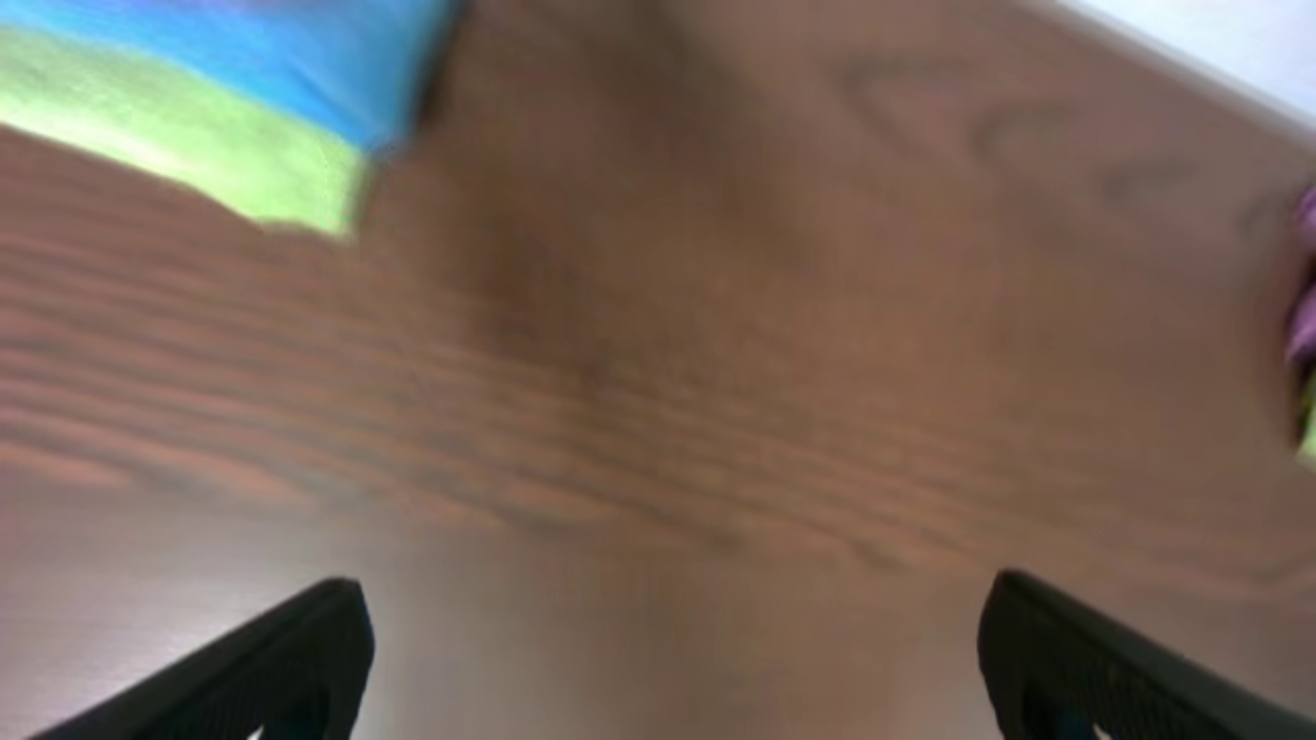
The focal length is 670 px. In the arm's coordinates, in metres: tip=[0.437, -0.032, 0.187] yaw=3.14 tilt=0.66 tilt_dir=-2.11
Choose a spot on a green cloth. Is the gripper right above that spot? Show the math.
Green cloth: pixel (107, 101)
Going straight down, the gripper lands at: (487, 494)
Error right in the picture ≈ -0.125 m
Error up in the picture ≈ 0.128 m
Picture right, in the arm's axes = (cos(yaw), sin(yaw)) = (cos(3.14), sin(3.14)) = (-1.000, 0.002)
Picture up, in the arm's axes = (-sin(yaw), cos(yaw)) = (-0.002, -1.000)
Move = error right × picture right + error up × picture up = -0.125 × (-1.000, 0.002) + 0.128 × (-0.002, -1.000) = (0.125, -0.128) m
Target = tip + move = (0.437, -0.032) + (0.125, -0.128) = (0.562, -0.160) m
Distance to move = √(0.125² + (-0.128)²) = 0.179 m
Lined up (within 0.02 m)? 0.179 ≥ 0.02, so no
